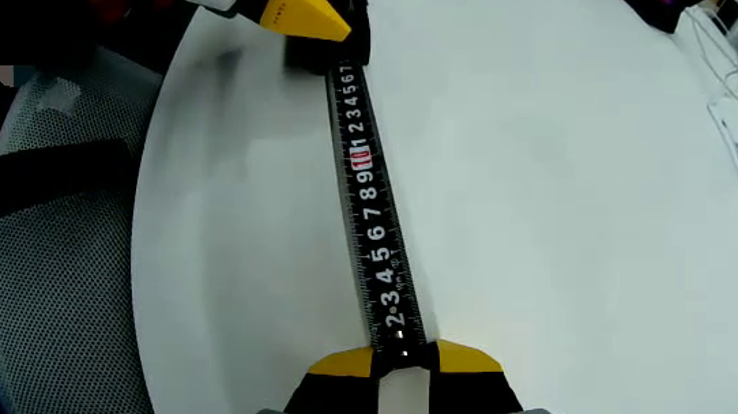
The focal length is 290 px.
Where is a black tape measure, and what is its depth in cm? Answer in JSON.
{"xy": [388, 297], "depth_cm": 11.4}
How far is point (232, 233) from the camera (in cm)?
15.0
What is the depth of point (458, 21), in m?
0.192
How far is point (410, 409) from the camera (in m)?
0.115
